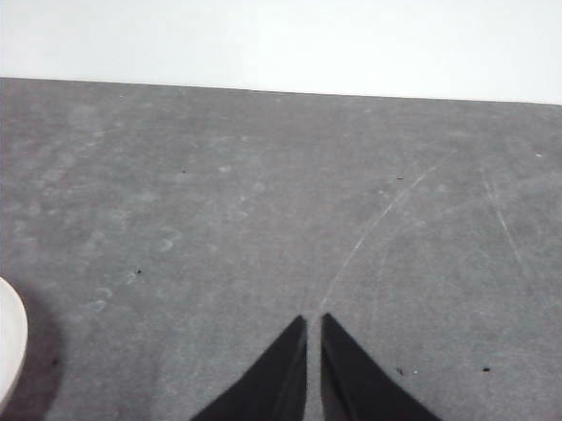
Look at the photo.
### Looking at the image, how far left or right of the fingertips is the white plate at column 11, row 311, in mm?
174 to the left

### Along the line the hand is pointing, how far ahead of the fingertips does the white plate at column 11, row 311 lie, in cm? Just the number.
11.1

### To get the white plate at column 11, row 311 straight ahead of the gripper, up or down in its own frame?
down

